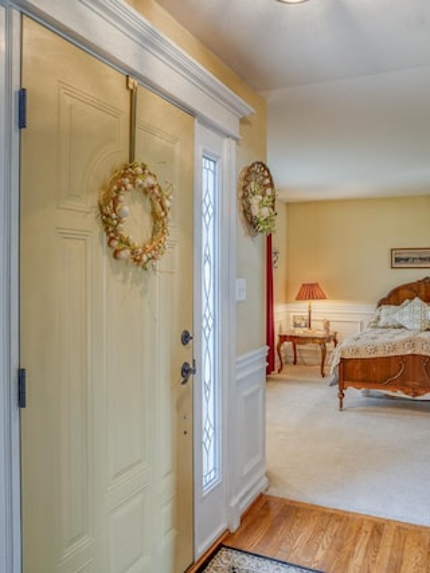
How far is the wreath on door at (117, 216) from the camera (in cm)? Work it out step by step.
Edges: (137, 161), (137, 266)
True size ≈ 37.1 cm
Apparent size = 266 - 161 = 105 px
Focal length ≈ 450 px
Depth = focal length * true size / apparent size = 450 * 37.1 / 105 = 159.0 cm
